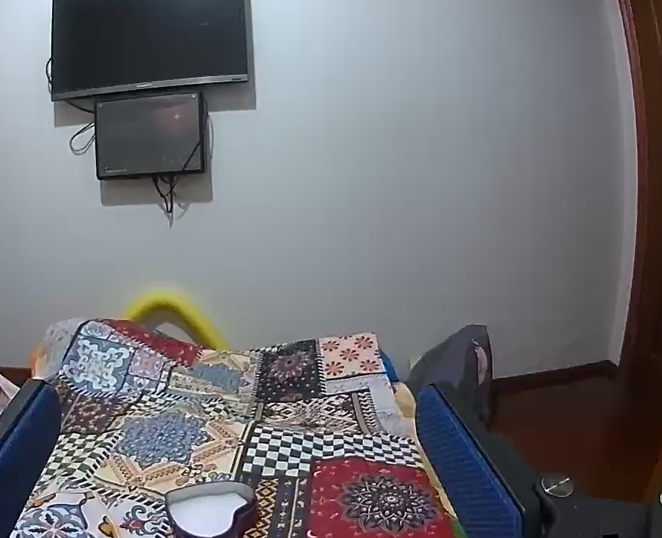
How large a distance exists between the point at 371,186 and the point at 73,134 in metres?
1.104

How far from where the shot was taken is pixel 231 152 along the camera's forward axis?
61.60 inches

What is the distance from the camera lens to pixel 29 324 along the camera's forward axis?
1554 millimetres

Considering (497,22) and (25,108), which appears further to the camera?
(497,22)

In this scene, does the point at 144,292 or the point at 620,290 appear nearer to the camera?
the point at 144,292

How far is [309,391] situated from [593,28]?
6.550 feet

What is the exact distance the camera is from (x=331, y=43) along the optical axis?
5.064 ft

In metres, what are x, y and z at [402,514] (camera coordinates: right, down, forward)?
(0.087, 0.258, 0.446)

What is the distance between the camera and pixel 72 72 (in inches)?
53.16

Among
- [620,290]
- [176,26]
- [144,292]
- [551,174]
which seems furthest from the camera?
[620,290]

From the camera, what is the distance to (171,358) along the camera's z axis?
949mm

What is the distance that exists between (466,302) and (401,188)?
52.4 cm

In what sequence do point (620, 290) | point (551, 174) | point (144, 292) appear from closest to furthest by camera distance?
point (144, 292)
point (551, 174)
point (620, 290)

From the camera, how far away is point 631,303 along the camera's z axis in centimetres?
184.5

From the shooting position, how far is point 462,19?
1595 millimetres

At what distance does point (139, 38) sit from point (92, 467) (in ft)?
4.655

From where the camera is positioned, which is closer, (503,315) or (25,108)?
(25,108)

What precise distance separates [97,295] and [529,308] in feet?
5.713

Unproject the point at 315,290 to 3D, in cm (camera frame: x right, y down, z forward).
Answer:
(-5.4, 7.9, 170.1)

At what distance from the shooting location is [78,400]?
28.54 inches

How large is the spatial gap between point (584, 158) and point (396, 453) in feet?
5.567

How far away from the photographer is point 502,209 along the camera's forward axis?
1756mm

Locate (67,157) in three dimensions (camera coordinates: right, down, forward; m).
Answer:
(-0.945, -0.415, 1.472)
